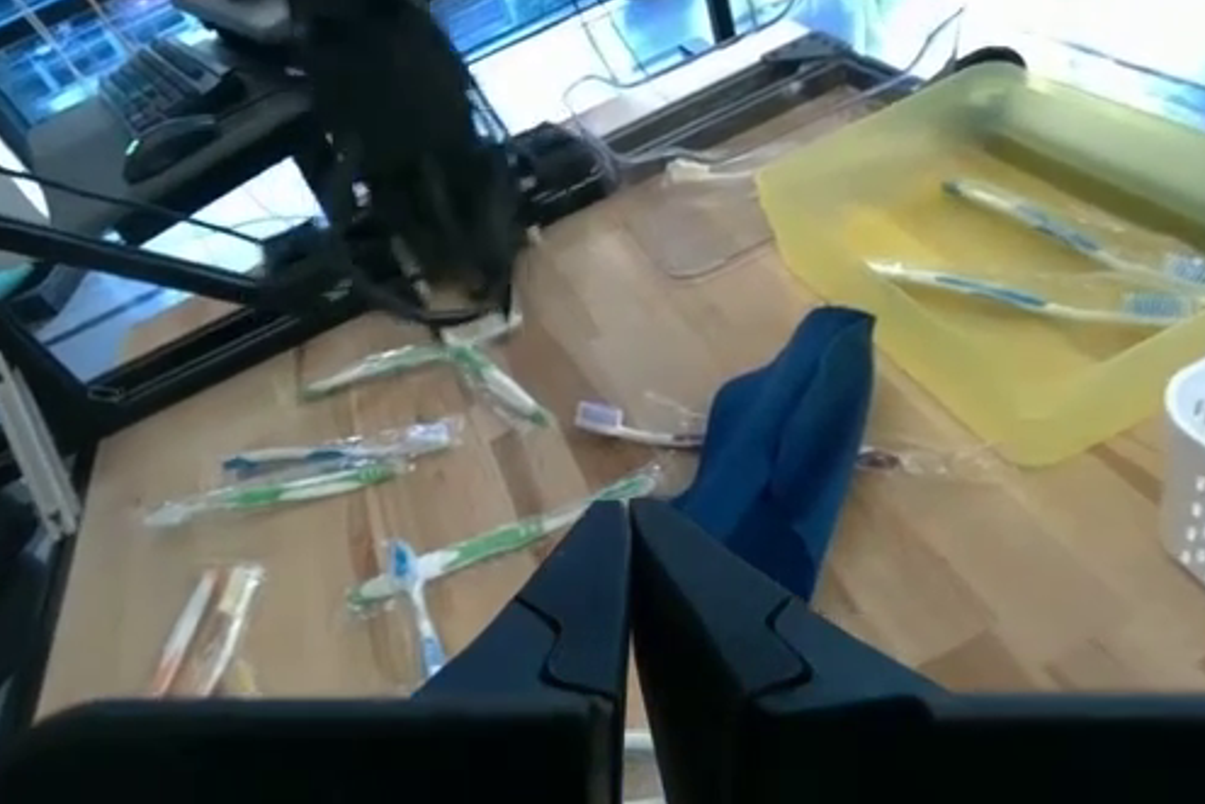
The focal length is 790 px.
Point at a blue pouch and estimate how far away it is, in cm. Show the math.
Location: (790, 453)
Edges: (708, 414), (855, 463)
Size in pixels = √((855 − 708)² + (463 − 414)²) = 155 px
Real size ≈ 8.3 cm
Distance = focal length × real size ÷ size in pixels = 790 × 8.3 ÷ 155 = 42.3 cm
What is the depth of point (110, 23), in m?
3.105
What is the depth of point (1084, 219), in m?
0.473
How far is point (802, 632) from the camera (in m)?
0.067
